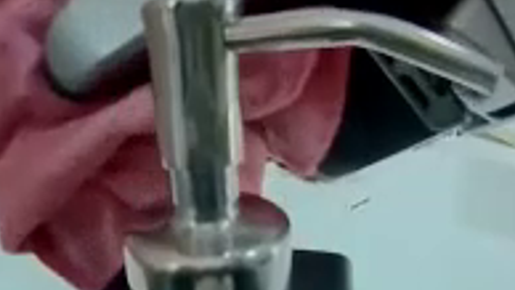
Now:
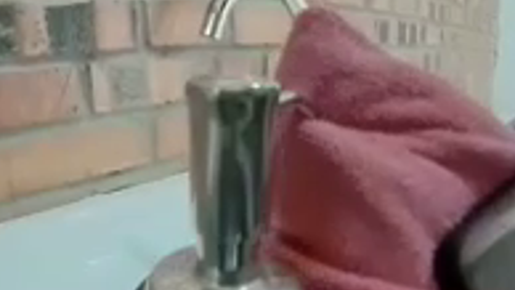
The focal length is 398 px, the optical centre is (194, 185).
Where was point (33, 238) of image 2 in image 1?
hidden
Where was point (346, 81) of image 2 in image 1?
moved
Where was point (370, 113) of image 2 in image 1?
moved
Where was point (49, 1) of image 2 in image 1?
out of view
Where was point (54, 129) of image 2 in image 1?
hidden
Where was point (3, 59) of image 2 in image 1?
hidden
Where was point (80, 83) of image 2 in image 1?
hidden
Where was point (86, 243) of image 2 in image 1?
hidden
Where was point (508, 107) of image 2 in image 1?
out of view
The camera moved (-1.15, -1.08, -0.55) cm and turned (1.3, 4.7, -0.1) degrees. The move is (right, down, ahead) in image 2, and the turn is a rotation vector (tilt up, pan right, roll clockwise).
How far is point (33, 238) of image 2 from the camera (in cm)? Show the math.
In image 1: hidden, so can't triangulate
Depth by eye: about 35.9 cm
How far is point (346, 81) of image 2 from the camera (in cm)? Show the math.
In image 1: it moved, so can't triangulate
Depth by eye: about 9.1 cm
